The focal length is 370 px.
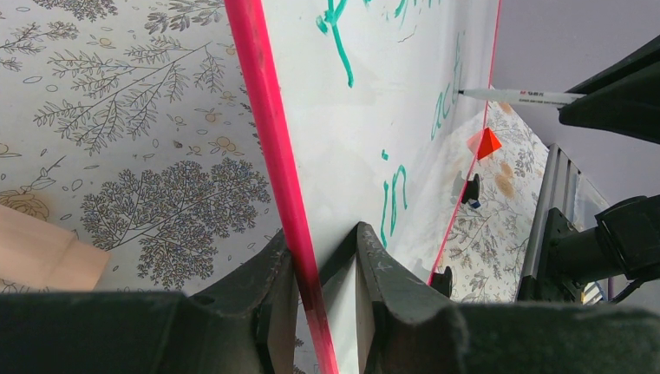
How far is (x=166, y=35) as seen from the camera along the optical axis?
0.324 metres

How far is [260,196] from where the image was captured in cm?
29.9

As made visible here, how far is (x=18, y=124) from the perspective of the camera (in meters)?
0.228

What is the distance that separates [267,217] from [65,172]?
0.136 m

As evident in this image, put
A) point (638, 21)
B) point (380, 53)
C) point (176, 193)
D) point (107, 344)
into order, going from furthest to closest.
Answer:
point (638, 21) > point (176, 193) > point (380, 53) > point (107, 344)

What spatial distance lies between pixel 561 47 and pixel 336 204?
27.31 inches

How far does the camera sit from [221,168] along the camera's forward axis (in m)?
0.292

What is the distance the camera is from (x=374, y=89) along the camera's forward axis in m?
0.135

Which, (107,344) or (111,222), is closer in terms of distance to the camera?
(107,344)

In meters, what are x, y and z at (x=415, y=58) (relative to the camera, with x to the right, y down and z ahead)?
(0.040, -0.060, 0.173)

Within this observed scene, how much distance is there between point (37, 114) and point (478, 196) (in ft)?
1.483

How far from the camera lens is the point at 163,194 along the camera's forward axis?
25.7cm

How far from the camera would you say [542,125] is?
711 millimetres

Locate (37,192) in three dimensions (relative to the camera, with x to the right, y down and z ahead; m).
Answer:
(-0.172, 0.003, 0.217)

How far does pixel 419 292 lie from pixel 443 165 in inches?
8.47

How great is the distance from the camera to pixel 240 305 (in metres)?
0.071

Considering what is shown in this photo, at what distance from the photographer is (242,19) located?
7.3 cm

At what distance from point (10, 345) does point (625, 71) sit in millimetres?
309

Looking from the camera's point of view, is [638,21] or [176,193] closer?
[176,193]

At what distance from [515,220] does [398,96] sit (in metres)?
0.414

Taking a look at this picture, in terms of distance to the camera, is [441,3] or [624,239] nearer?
[441,3]

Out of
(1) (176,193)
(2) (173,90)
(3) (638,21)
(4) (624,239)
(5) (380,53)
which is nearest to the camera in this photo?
(5) (380,53)

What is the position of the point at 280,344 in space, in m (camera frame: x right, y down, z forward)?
(-0.012, 0.039, 0.093)
